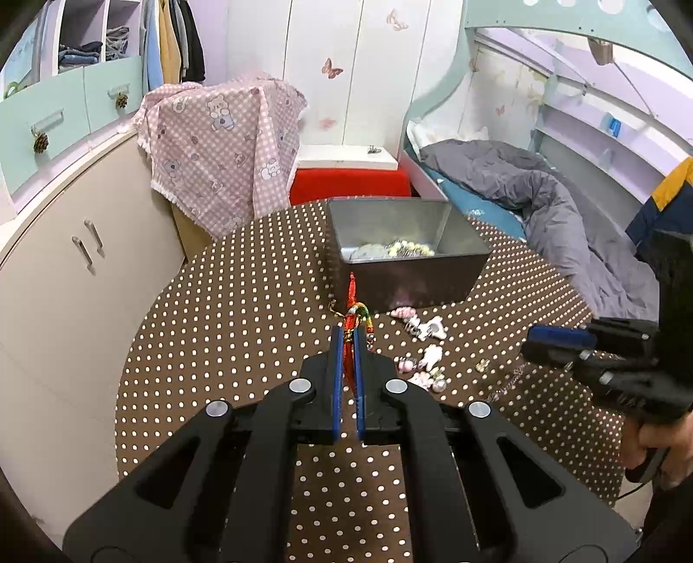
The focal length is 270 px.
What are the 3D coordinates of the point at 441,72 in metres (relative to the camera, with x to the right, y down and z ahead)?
(0.586, -1.216, 1.268)

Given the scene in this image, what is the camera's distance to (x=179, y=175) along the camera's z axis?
809 mm

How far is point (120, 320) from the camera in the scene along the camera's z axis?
58.0cm

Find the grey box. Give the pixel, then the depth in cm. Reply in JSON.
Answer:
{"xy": [459, 243], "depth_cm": 26.8}

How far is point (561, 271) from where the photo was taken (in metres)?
0.602

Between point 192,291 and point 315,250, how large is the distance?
14.3cm

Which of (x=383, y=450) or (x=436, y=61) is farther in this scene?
(x=436, y=61)

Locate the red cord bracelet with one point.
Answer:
(354, 316)

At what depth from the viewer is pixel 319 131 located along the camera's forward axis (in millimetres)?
1474

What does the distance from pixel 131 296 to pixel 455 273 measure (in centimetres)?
91.4

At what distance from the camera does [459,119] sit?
149.1 cm

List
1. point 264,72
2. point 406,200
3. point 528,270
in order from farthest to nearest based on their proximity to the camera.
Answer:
1. point 264,72
2. point 528,270
3. point 406,200

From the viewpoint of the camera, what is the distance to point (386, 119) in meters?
1.472

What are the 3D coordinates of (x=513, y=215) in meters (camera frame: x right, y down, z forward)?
(0.755, -0.239, 1.039)

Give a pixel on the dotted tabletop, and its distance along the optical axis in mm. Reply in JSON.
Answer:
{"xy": [243, 312], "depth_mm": 230}

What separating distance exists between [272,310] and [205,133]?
0.823m

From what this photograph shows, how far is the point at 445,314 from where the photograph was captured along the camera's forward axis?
24.9cm

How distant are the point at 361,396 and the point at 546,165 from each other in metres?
1.817

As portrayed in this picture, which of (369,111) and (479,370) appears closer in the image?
(479,370)

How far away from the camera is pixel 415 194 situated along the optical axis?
1482 mm
